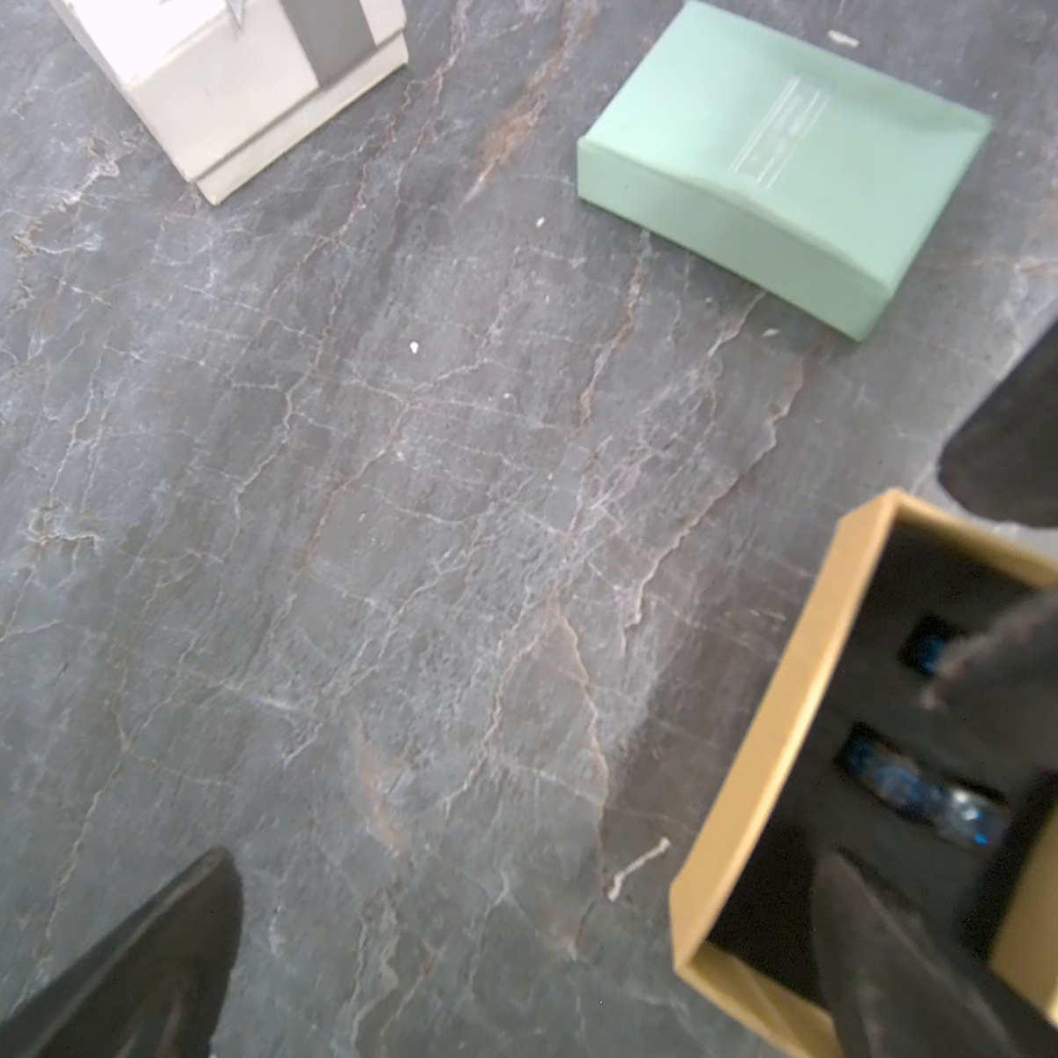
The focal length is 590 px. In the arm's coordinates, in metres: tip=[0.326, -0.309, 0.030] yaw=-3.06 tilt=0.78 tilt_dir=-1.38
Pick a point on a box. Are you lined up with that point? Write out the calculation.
Box: pixel (232, 85)
Spot straight below the gripper: (543, 841)
Gap right in the image ≈ -0.077 m
Gap up in the image ≈ 0.169 m
Image right, in the arm's axes = (cos(yaw), sin(yaw)) = (cos(-3.06), sin(-3.06)) = (-0.997, -0.082)
Image up, in the arm's axes = (-sin(yaw), cos(yaw)) = (0.082, -0.997)
Move = gap right × image right + gap up × image up = -0.077 × (-0.997, -0.082) + 0.169 × (0.082, -0.997) = (0.091, -0.162) m
Goal = tip + move = (0.326, -0.309) + (0.091, -0.162) = (0.417, -0.471) m
Length of the move = √(0.091² + (-0.162)²) = 0.186 m
Lined up (within 0.02 m)? 0.186 ≥ 0.02, so no
